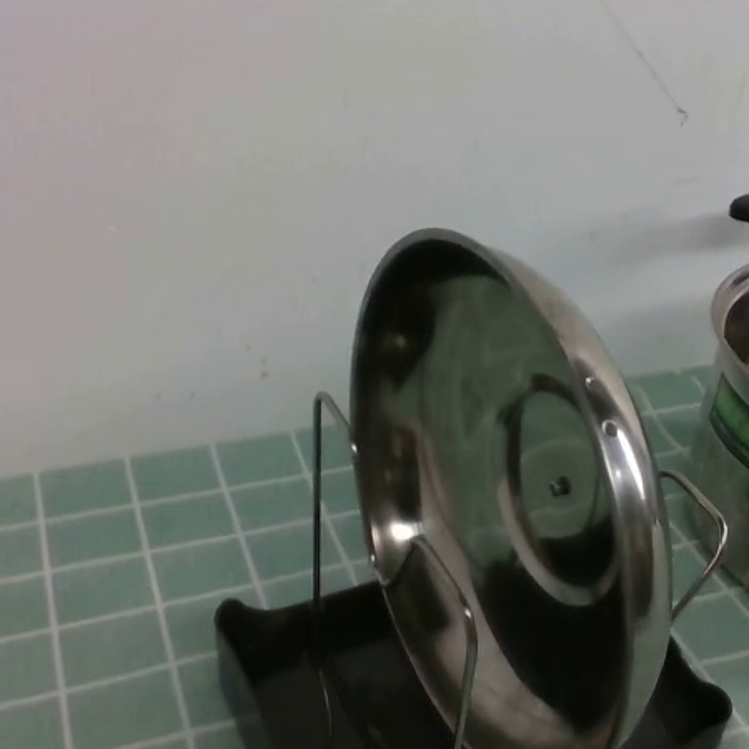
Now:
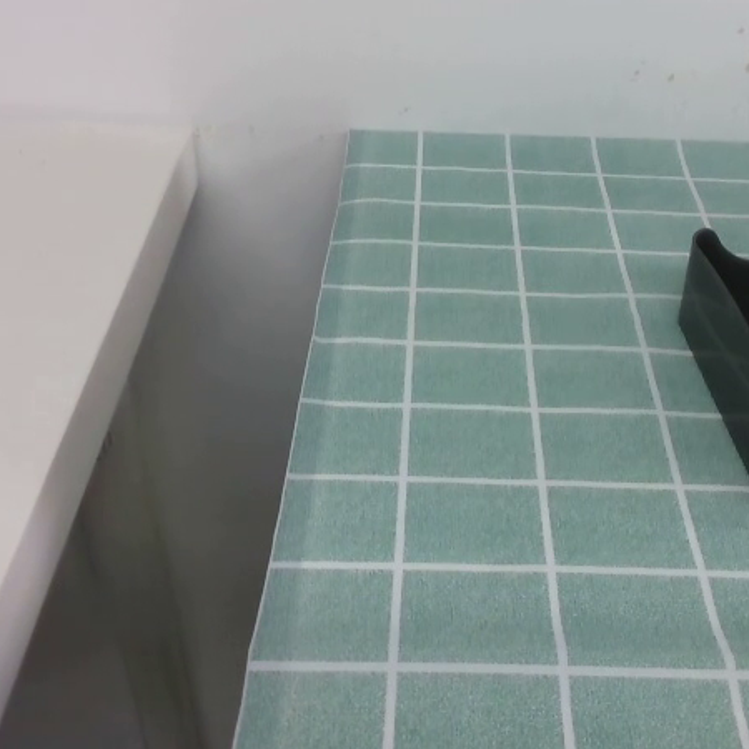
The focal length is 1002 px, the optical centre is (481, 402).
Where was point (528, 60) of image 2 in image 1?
[42, 408]
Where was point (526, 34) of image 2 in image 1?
[35, 387]
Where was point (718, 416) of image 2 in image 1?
out of view
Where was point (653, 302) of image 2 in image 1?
[195, 666]
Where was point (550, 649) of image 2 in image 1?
out of view
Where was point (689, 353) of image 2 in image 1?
[232, 722]
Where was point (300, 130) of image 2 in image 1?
out of view
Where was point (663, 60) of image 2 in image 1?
[180, 384]
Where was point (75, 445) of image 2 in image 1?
out of view
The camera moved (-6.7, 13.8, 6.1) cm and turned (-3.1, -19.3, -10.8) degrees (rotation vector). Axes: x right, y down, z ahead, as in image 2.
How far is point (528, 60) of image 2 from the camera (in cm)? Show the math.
In image 1: (42, 408)
Lens distortion: small
Corrected for the turn = (42, 408) rotated by (3.1, 19.3, 10.8) degrees = (413, 310)
Parallax in y = 310 - 60 = 250 px
Pixels from centre = 310 - 402 = -92 px
Depth = (focal length * move down - pixels from centre * move ahead) / parallax = (1002 * 13.8 - (-92) * 6.1) / 250 = (13827.6 - (-561.2)) / 250 = 14388.8 / 250 = 57.6 cm
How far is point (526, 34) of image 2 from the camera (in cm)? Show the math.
In image 1: (35, 387)
Lens distortion: small
Corrected for the turn = (35, 387) rotated by (3.1, 19.3, 10.8) degrees = (411, 289)
Parallax in y = 289 - 34 = 255 px
Pixels from centre = 289 - 402 = -113 px
Depth = (focal length * move down - pixels from centre * move ahead) / parallax = (1002 * 13.8 - (-113) * 6.1) / 255 = (13827.6 - (-689.3)) / 255 = 14516.9 / 255 = 56.9 cm
